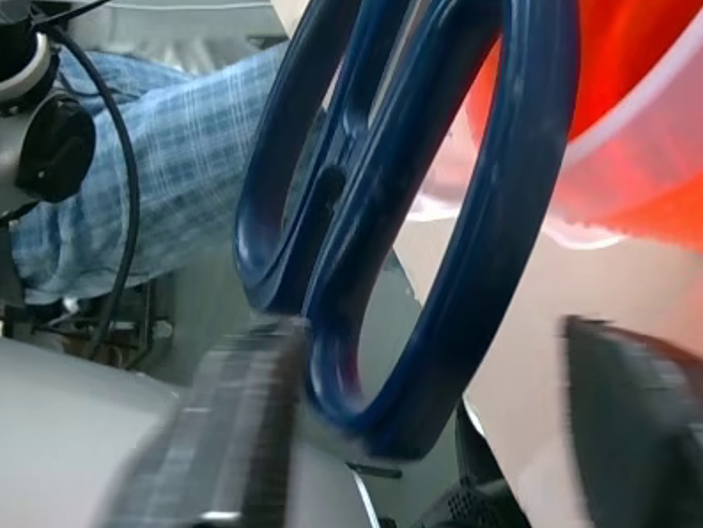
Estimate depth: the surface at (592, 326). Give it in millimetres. 99 millimetres
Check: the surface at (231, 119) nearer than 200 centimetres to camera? yep
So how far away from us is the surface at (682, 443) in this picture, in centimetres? 6.7 centimetres
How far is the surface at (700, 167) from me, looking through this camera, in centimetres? 9.5 centimetres
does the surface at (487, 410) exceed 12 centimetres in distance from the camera yep
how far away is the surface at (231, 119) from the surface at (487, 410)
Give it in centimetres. 61.3 centimetres
